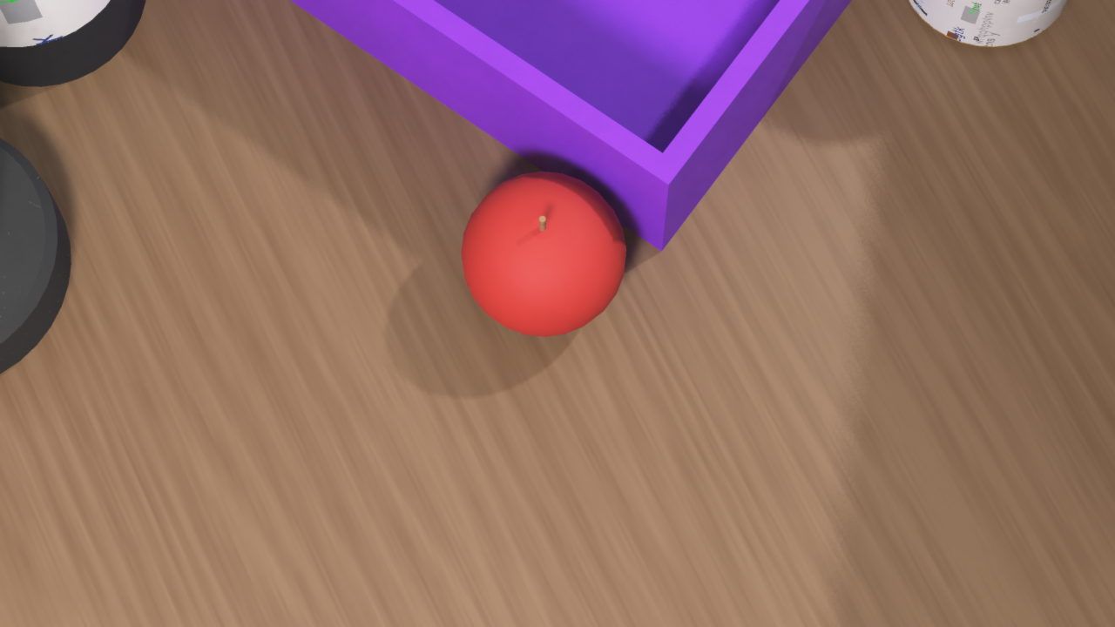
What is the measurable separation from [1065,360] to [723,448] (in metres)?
0.142

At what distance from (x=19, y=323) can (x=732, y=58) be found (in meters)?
0.309

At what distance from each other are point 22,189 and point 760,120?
0.299 m

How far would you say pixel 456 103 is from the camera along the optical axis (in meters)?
0.988

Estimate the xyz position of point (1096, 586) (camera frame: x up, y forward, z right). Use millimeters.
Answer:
(-106, 936, 209)

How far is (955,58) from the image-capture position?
1.005 m

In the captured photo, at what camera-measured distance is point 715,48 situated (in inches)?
39.54

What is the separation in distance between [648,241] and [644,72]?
0.074 metres

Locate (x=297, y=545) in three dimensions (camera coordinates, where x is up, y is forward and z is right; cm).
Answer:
(-9.1, 94.3, -10.1)

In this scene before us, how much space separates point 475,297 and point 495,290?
0.018 meters

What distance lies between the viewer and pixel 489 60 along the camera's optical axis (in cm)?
92.5

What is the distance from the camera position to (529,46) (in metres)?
1.005

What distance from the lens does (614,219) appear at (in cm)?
93.8

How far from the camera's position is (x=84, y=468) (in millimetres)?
953

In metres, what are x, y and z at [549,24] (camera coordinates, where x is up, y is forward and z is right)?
(0.120, 1.008, -0.003)

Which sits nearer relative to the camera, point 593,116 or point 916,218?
point 593,116

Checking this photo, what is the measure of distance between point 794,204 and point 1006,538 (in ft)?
0.524

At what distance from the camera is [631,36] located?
1.006m

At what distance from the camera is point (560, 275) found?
91.9 centimetres

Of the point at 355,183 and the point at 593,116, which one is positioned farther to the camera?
the point at 355,183
